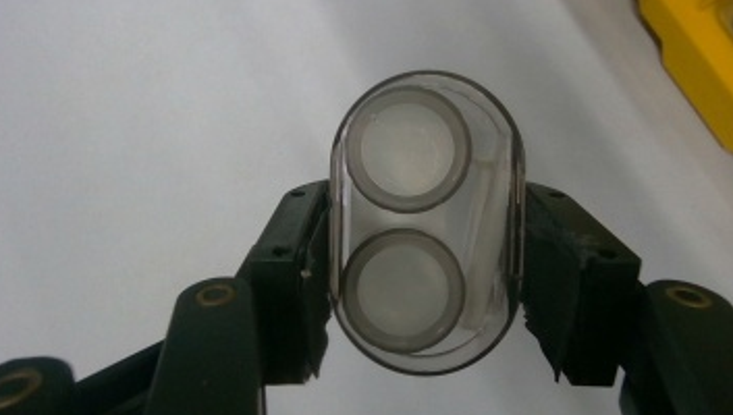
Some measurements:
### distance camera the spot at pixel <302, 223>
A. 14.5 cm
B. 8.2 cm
B.

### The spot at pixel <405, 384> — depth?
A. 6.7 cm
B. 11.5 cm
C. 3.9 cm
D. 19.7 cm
D.

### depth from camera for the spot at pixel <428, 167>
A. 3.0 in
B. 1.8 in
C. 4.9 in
A.

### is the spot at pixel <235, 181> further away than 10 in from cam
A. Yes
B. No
B.

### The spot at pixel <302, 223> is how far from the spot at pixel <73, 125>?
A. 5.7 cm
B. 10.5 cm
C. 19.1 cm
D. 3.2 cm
C.

